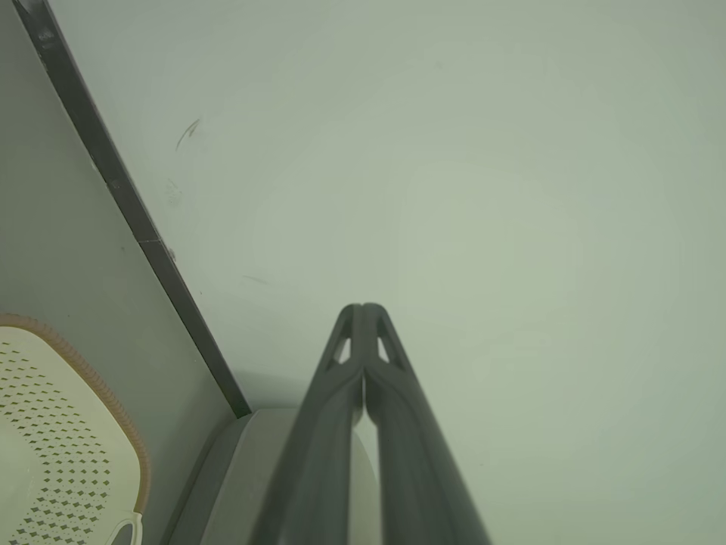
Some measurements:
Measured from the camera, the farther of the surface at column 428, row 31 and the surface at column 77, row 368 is the surface at column 428, row 31.
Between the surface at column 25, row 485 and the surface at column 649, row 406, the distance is 98.0 cm.
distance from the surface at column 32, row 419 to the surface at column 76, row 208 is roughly 29.3 cm
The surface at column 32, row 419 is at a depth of 39.7 cm.
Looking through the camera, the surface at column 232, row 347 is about 76.8 cm away.
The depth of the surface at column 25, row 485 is 41.6 cm.
